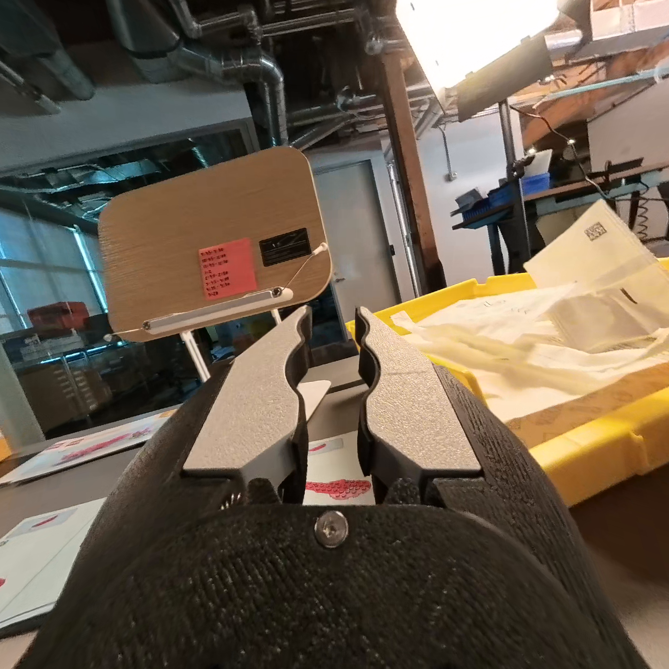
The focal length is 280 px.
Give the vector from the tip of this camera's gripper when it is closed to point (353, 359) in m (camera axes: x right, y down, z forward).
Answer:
(0.040, 0.065, 0.431)

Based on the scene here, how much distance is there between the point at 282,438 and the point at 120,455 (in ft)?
1.497

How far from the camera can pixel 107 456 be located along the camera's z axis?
40.6 centimetres

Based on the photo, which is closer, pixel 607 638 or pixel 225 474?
pixel 607 638

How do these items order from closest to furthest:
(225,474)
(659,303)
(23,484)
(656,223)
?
(225,474), (659,303), (23,484), (656,223)

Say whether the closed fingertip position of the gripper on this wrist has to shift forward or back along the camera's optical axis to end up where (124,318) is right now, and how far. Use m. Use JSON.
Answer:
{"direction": "forward", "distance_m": 0.259}

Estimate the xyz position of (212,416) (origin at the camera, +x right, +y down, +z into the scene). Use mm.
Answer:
(-33, 22, 77)

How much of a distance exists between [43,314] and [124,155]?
199.5 centimetres

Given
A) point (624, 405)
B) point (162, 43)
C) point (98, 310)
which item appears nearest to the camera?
point (624, 405)

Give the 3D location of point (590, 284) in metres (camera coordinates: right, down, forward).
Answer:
(0.209, -0.041, 0.228)

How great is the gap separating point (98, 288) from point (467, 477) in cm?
632.3

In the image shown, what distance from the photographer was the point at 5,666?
15.5 cm

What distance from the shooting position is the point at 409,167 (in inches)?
104.22

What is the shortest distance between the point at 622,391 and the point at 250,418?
0.666 feet

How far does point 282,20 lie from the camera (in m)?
2.199

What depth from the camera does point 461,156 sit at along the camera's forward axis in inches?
180.43

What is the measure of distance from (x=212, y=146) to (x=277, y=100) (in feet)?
4.338

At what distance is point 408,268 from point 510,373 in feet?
14.237

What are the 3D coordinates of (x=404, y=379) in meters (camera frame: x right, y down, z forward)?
(0.022, 0.014, 0.089)

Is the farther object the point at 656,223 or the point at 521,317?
the point at 656,223

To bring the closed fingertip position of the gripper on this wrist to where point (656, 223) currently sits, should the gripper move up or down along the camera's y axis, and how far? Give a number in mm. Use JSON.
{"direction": "up", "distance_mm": 1310}

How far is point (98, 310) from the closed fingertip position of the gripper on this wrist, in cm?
595.1

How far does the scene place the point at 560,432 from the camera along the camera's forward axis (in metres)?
0.170

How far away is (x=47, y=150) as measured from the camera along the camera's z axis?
2.280m

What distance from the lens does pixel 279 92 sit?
247.0 cm

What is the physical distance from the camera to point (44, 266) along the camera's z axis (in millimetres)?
3896

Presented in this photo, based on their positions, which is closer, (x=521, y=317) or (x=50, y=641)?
(x=50, y=641)
